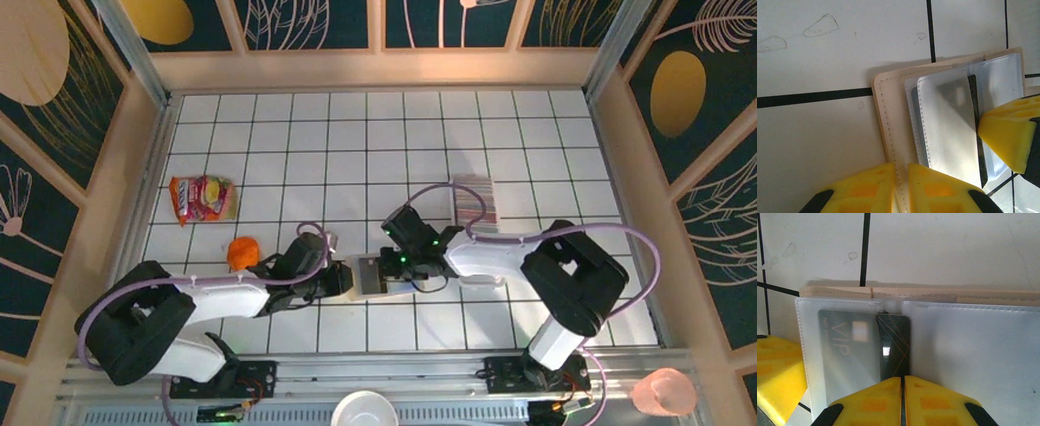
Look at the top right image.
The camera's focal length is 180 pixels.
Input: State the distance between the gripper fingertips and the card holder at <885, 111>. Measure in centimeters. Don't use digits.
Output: three centimetres
